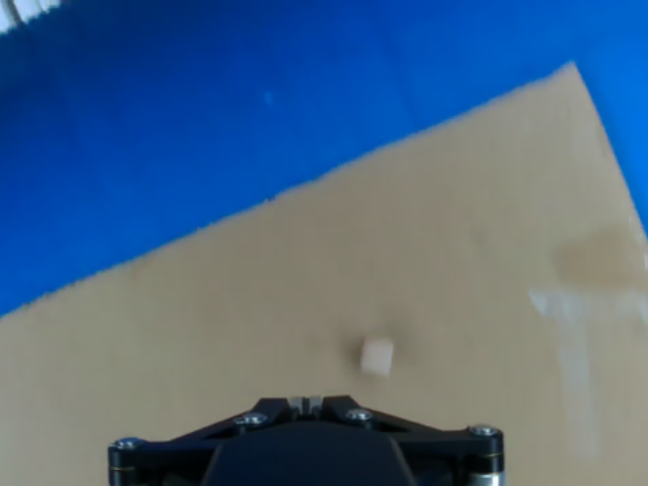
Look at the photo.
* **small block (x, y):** (377, 354)
